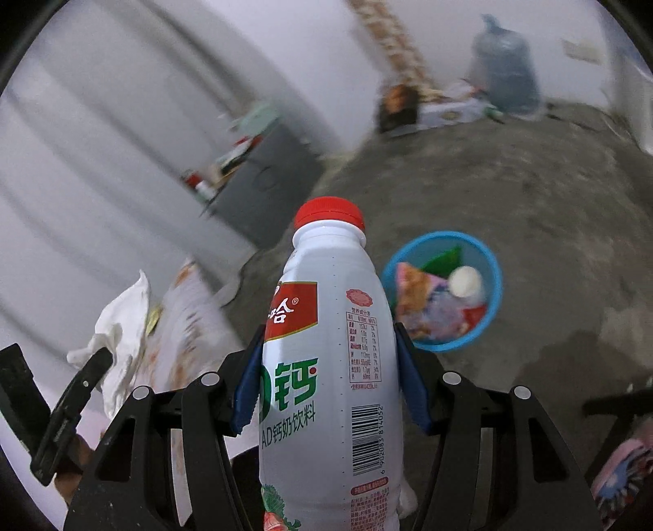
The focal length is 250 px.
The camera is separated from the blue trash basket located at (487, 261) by 419 mm.
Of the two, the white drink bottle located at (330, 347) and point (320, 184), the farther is point (320, 184).
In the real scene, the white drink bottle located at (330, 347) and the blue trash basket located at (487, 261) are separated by 450 mm, point to point.
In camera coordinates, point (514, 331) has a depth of 489 mm.
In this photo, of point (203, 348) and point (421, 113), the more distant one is point (421, 113).
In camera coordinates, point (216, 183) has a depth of 1101 mm.
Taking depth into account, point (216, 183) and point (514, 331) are 1325 mm apart.
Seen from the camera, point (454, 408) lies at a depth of 61 mm.
